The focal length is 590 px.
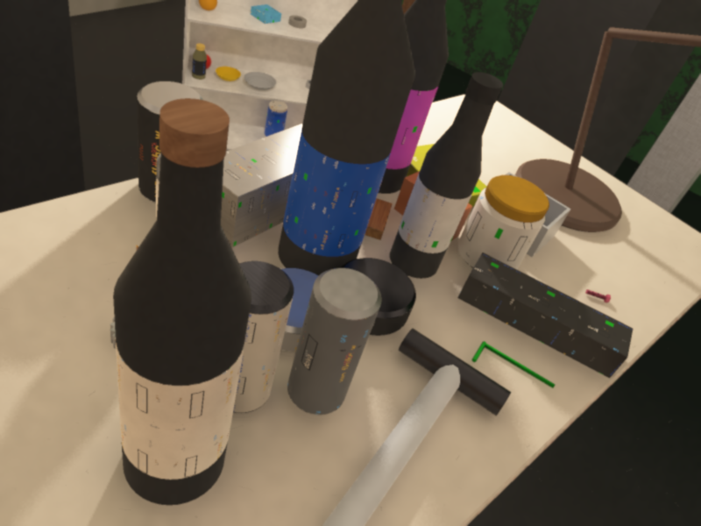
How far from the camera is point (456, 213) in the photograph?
621 mm

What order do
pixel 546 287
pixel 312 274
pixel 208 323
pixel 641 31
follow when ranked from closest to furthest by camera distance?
1. pixel 208 323
2. pixel 312 274
3. pixel 546 287
4. pixel 641 31

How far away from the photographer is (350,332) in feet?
1.45

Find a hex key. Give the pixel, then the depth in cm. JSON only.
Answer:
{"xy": [511, 361], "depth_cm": 61.4}

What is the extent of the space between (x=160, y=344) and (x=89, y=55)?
265.6 centimetres

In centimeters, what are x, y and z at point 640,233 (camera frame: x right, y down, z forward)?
(42.0, -4.3, 86.2)

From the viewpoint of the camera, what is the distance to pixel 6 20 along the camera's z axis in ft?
4.74

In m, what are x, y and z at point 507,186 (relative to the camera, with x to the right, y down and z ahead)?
(0.179, -0.087, 0.677)

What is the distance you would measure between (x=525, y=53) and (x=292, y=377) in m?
1.78

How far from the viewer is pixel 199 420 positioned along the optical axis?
36.8 centimetres

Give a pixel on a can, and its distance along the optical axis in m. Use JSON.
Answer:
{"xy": [332, 339], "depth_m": 0.447}

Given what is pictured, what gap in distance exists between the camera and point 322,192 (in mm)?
560

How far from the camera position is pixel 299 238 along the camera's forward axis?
606mm

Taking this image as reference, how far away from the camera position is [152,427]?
366 millimetres

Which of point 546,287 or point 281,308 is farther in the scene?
point 546,287

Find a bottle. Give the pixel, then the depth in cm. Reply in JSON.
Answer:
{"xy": [181, 318], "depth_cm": 30.7}

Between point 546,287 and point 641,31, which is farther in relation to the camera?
point 641,31

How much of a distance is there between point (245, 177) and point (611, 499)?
1396 mm

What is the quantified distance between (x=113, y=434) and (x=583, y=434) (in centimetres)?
151.5

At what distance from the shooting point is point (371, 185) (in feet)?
1.85
